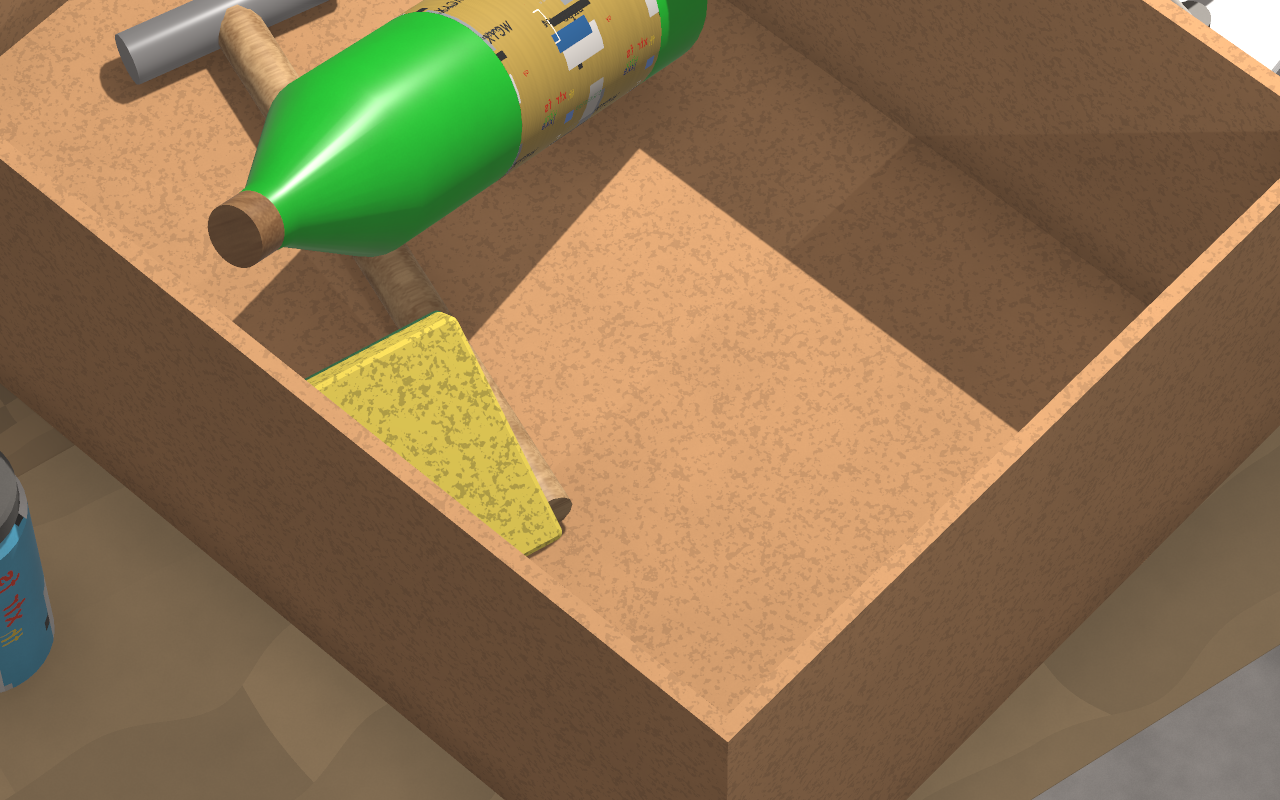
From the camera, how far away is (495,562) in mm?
1987

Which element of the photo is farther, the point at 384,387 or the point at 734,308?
the point at 734,308

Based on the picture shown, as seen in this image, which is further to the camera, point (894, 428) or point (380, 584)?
point (894, 428)

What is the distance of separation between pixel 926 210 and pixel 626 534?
8.99 inches

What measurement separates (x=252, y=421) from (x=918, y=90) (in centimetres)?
41.3

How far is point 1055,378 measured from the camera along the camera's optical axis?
228.1 cm

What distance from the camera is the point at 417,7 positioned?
223.9 cm

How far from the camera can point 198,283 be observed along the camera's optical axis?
7.592ft

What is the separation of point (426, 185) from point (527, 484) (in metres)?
0.140

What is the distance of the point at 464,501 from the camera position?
2174 mm

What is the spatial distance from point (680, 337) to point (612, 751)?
31.6cm

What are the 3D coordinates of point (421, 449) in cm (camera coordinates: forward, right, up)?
(216.7, -9.7, -2.2)

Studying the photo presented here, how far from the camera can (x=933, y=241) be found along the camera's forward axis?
232.3 cm

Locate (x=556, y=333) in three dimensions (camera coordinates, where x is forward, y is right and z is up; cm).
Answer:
(229.7, -3.9, 3.1)

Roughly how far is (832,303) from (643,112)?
142 millimetres

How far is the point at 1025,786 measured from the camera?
217.1 cm

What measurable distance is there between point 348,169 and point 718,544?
0.818 feet

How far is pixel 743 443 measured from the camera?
7.427ft

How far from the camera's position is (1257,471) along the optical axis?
7.404 feet

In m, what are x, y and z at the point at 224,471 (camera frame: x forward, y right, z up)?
(2.148, -0.182, -0.031)

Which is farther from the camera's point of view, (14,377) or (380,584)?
(14,377)
